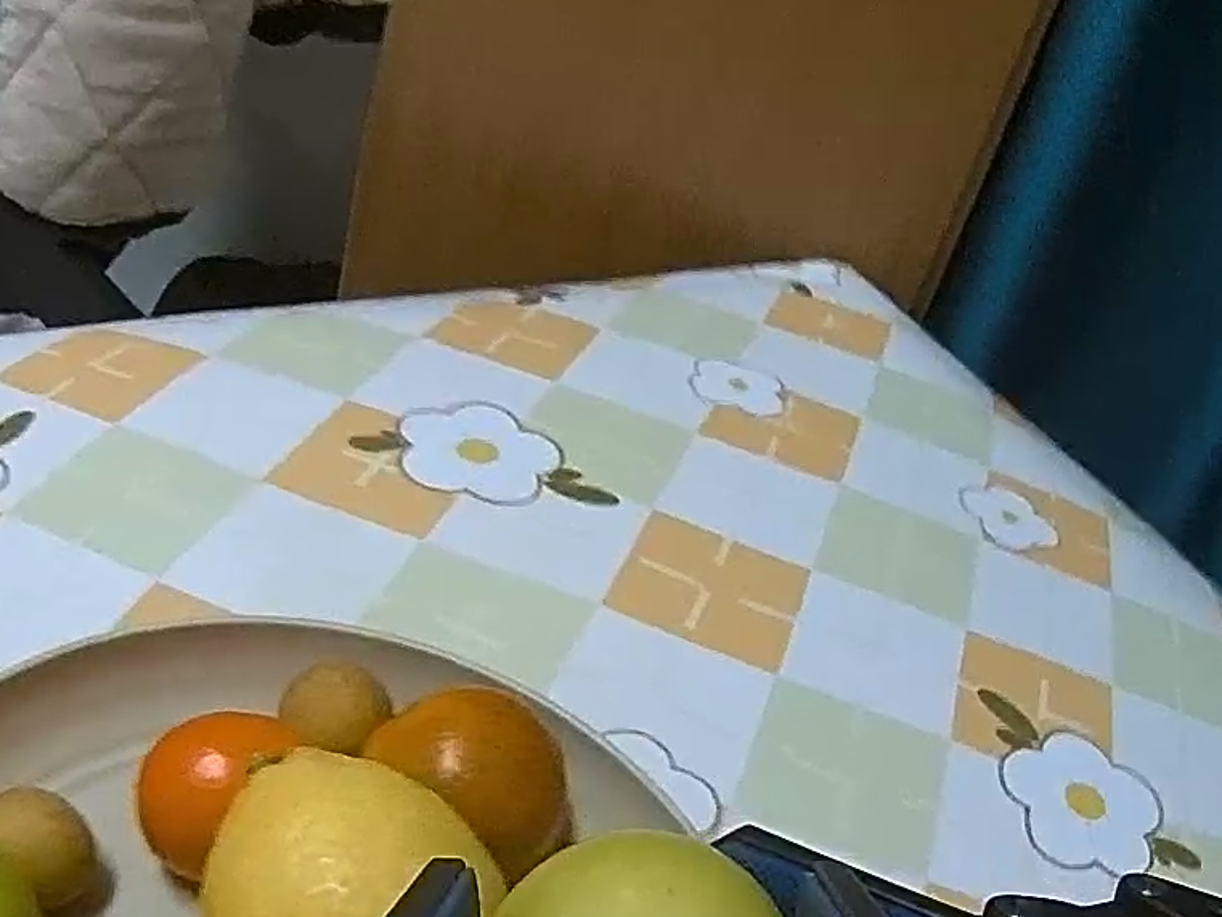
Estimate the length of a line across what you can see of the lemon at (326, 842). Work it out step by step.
True size ≈ 4.5 cm
Edges: (209, 855), (468, 827)
Size in the image = √((468 − 209)² + (855 − 827)²) = 261 px
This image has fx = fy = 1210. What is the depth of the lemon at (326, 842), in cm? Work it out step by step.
Distance = focal length × true size ÷ size in the image = 1210 × 4.5 ÷ 261 = 20.9 cm
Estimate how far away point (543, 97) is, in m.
0.549
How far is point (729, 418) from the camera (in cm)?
44.4
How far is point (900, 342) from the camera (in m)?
0.537
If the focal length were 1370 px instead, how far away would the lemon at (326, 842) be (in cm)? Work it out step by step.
Distance = focal length × true size ÷ size in the image = 1370 × 4.5 ÷ 261 = 23.6 cm
